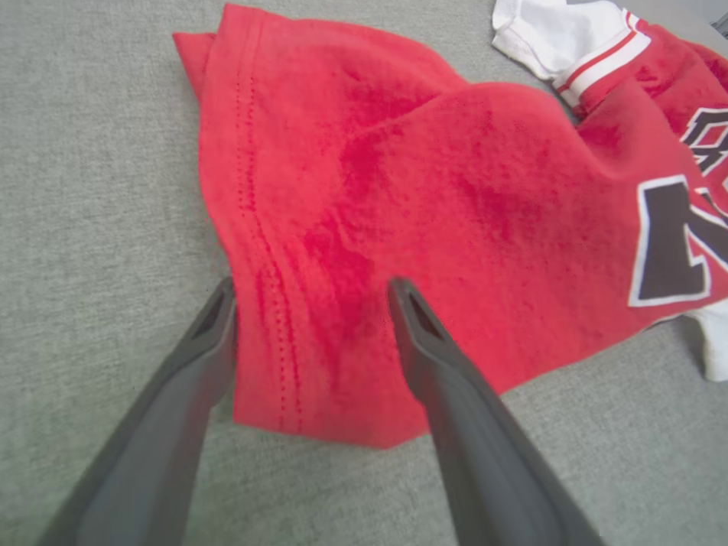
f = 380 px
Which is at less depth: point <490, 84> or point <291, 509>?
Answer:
point <291, 509>
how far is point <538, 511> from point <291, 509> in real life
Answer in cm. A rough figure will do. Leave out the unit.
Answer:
7
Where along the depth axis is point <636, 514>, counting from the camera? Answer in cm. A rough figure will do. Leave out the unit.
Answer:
15
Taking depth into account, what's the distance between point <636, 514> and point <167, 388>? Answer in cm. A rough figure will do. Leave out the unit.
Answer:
17
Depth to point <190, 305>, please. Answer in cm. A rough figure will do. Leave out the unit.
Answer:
11
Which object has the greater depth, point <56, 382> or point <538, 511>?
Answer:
point <56, 382>
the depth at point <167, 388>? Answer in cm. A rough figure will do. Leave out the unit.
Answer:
7
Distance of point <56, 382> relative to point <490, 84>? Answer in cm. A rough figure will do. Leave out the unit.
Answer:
16
